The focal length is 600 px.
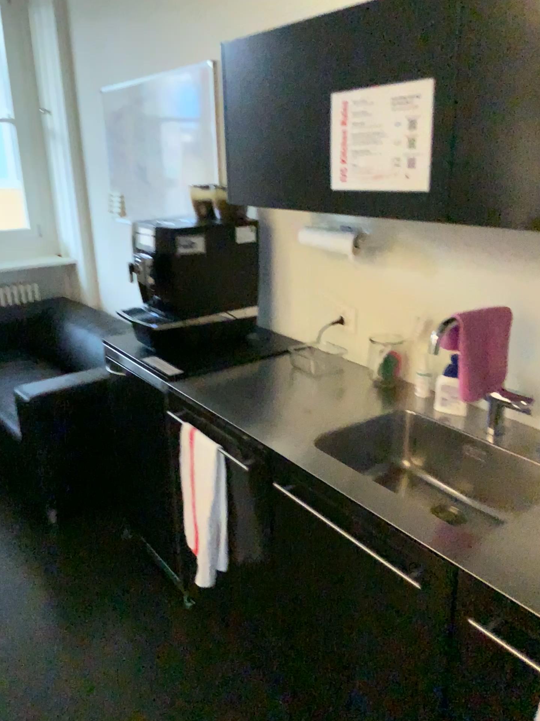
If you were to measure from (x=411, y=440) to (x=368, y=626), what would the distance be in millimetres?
561

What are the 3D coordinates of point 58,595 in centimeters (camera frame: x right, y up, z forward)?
(-81, -90, 231)

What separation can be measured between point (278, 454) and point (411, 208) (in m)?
0.66

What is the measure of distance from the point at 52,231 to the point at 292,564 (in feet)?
11.7

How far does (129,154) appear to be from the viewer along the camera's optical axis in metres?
3.26

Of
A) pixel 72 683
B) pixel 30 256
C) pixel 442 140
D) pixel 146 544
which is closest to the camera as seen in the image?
pixel 442 140

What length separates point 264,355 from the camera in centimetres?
223

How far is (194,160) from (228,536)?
1676 mm

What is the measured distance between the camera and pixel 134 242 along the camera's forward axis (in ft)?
11.0

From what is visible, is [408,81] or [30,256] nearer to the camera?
[408,81]

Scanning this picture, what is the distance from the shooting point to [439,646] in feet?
3.70

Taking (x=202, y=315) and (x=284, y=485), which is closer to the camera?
(x=284, y=485)

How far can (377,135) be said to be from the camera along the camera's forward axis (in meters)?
1.33

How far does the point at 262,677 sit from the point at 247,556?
45 cm

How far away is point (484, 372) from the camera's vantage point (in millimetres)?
1440

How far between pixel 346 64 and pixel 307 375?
98 cm

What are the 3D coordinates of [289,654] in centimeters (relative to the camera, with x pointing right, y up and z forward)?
(5, -80, 164)

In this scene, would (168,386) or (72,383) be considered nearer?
(168,386)

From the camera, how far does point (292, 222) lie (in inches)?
87.2

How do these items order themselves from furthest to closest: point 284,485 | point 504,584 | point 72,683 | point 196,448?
point 72,683
point 196,448
point 284,485
point 504,584

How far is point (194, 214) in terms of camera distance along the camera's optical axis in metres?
2.40

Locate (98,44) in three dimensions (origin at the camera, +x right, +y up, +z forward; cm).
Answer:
(-96, 177, 334)

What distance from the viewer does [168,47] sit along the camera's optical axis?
271cm
